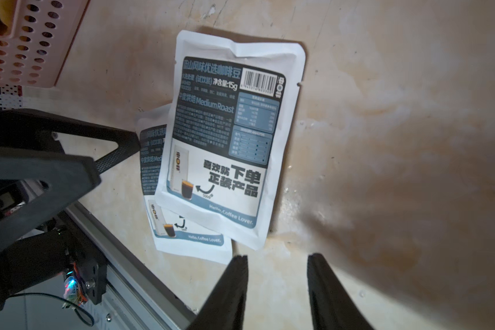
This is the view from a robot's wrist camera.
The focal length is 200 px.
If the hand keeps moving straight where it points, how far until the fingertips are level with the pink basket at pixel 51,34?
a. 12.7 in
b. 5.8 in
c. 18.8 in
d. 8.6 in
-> d
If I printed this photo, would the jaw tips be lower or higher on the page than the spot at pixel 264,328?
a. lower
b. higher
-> b
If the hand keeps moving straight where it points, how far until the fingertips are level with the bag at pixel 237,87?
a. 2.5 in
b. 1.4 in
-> a
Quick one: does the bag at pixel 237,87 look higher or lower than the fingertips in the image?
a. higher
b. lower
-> a
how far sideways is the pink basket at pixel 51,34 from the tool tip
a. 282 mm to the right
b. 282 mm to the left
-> b
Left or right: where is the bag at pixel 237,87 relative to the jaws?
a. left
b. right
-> a
